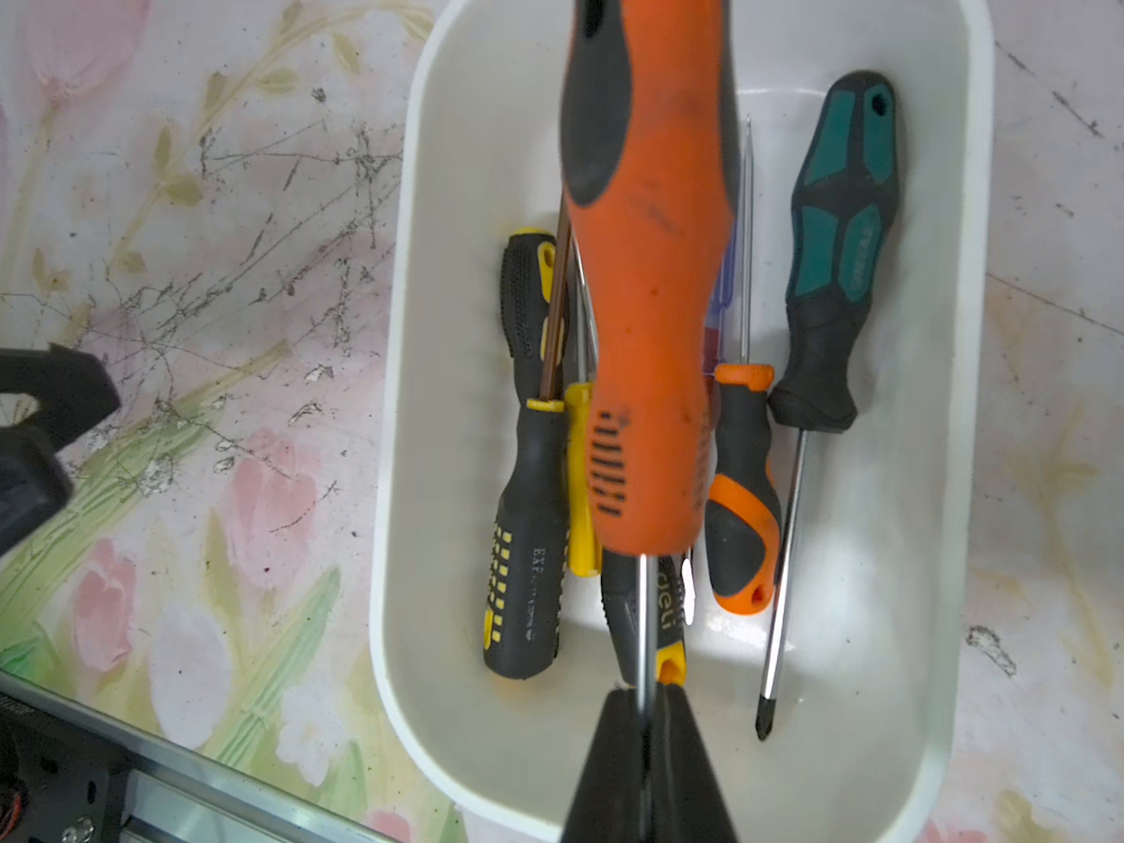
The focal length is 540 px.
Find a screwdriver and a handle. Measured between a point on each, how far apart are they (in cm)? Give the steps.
Screwdriver: pixel (848, 179), depth ≈ 16.6 cm
Handle: pixel (649, 139), depth ≈ 6.7 cm
Gap across the image ≈ 7.2 cm
Depth gap = 16.6 - 6.7 = 9.9 cm
Straight-line distance = sqrt(gap across the image^2 + depth gap^2) = sqrt(7.2^2 + 9.9^2) = 12.2 cm
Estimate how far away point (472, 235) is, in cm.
19.9
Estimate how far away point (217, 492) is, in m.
0.280
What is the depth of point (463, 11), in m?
0.171
